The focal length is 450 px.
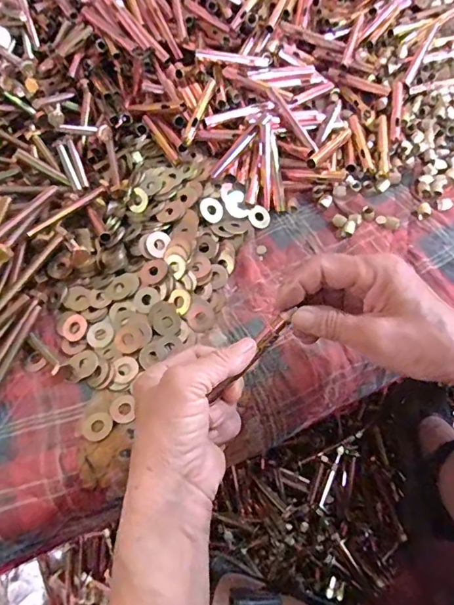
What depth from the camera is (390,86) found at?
1.683 feet

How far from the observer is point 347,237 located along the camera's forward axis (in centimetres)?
43.8

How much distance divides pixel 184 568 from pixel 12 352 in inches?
9.62

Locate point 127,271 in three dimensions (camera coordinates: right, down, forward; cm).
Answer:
(-9.6, -3.0, 42.9)

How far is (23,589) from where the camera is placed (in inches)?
26.98

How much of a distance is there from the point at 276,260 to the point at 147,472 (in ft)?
0.804

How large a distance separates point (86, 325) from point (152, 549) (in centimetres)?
22.0

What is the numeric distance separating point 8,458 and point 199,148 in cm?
34.2

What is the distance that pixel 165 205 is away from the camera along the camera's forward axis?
44.1cm

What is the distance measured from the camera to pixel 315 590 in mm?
582

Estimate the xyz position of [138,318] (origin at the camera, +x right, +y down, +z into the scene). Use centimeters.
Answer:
(-8.0, 1.5, 40.4)

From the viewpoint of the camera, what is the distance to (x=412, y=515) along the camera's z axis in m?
0.613

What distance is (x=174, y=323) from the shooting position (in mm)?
398

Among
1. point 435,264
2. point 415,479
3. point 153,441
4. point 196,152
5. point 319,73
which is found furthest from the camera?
point 415,479

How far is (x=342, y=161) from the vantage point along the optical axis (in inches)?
18.59

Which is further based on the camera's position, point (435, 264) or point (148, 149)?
point (148, 149)

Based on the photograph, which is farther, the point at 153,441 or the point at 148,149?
the point at 148,149

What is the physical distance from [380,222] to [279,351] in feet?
0.567

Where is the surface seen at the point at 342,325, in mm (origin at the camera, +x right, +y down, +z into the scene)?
(74, 15, 288)

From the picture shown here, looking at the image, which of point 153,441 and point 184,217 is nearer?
point 153,441

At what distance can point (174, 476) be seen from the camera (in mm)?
259

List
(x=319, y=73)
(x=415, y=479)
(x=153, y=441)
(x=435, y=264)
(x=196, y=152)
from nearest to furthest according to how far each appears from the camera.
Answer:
(x=153, y=441) → (x=435, y=264) → (x=196, y=152) → (x=319, y=73) → (x=415, y=479)

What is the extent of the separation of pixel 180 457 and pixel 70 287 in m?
0.239
